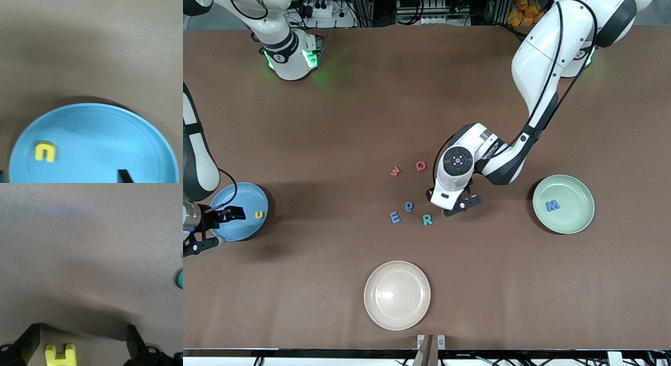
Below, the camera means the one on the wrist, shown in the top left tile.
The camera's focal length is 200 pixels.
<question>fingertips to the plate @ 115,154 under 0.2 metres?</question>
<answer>yes</answer>
